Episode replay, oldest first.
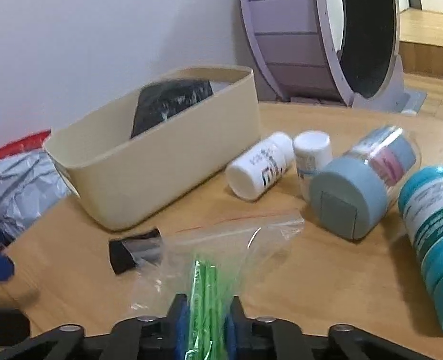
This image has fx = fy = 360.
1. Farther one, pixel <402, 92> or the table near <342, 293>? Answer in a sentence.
In this photo, of pixel <402, 92> and the table near <342, 293>, the more distant one is pixel <402, 92>.
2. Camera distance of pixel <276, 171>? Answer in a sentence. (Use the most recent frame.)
Relative to the camera, pixel <276, 171> sits at a depth of 27.6 centimeters.
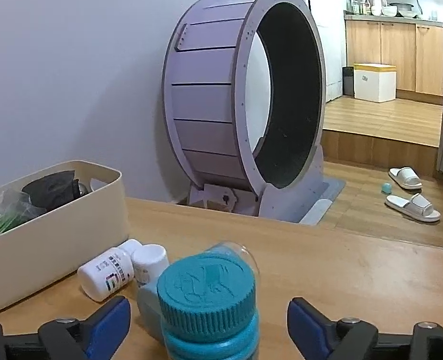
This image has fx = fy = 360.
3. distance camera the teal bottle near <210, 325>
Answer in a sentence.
The picture puts the teal bottle near <210, 325> at a depth of 12.2 centimeters.
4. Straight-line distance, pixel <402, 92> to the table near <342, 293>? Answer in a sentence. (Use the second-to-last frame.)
The straight-line distance between pixel <402, 92> and the table near <342, 293> is 159.4 centimeters.
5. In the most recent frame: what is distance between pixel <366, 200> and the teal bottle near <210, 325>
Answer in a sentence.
Taking depth into account, pixel <366, 200> and the teal bottle near <210, 325> are 152.9 centimeters apart.
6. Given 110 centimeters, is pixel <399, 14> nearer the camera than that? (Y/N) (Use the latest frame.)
N
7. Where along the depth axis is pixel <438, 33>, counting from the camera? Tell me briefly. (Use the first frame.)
The z-distance from the camera to pixel <438, 33> is 177.4 centimeters.
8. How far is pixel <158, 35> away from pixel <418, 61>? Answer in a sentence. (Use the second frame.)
A straight line from pixel <158, 35> to pixel <418, 61> would be 258.1 centimeters long.
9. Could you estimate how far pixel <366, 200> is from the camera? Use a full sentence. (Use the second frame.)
The distance from the camera to pixel <366, 200> comes out to 150.5 centimeters.
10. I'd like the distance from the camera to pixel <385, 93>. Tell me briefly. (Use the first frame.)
Along the camera's viewing axis, pixel <385, 93> is 133.9 centimeters out.
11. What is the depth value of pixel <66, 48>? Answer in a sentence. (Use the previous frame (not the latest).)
From where the picture was taken, pixel <66, 48> is about 78.9 centimeters away.
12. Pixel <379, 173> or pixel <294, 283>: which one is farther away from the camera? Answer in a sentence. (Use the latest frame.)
Between pixel <379, 173> and pixel <294, 283>, the greater distance from the camera belongs to pixel <379, 173>.
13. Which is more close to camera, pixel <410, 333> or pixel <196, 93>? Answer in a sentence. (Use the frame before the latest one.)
Between pixel <410, 333> and pixel <196, 93>, the one more in the foreground is pixel <410, 333>.
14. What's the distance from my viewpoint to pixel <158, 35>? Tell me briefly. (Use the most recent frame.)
Pixel <158, 35> has a depth from the camera of 120.4 centimeters.
